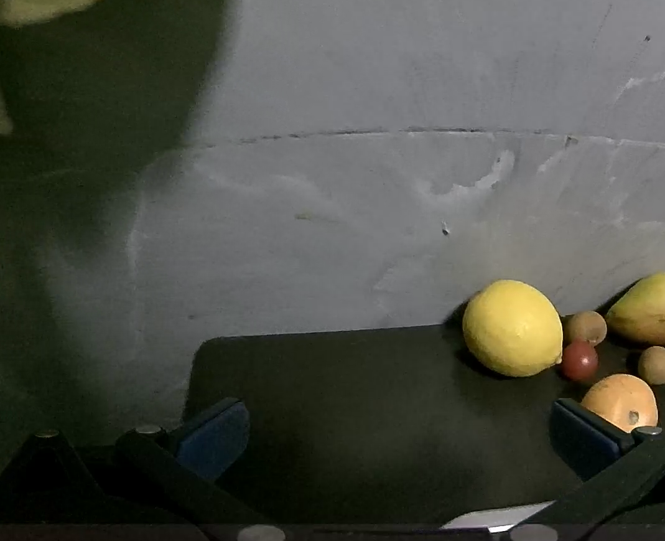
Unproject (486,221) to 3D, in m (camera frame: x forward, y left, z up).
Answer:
(0.266, -0.091, 0.030)

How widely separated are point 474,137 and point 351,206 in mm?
77

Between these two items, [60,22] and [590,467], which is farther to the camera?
[60,22]

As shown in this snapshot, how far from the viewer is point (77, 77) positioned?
7.87 inches

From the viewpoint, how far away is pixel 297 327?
31.9 centimetres

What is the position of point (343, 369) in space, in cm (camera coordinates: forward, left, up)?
(29.0, -0.6, -6.2)

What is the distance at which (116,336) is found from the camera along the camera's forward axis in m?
0.32

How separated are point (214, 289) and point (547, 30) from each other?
0.795 ft

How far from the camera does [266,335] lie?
315mm

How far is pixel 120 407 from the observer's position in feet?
1.24

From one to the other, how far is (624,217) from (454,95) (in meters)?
0.15

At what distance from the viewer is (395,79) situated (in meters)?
0.21

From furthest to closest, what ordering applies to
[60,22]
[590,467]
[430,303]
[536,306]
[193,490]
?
[430,303], [536,306], [60,22], [590,467], [193,490]

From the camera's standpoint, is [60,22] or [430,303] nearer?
[60,22]

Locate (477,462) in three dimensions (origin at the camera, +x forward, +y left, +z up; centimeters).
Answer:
(23.5, -7.8, -10.6)

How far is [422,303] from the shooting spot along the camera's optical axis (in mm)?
306

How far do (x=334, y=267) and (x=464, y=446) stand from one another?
130 mm

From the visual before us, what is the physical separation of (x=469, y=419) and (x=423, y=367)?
45 mm

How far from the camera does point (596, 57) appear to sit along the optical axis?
19.7 cm

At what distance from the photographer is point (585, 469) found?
0.10 meters

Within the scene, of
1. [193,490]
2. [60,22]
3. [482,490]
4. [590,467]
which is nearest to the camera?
[193,490]

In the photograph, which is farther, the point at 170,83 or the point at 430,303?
the point at 430,303

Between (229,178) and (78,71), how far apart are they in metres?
0.10
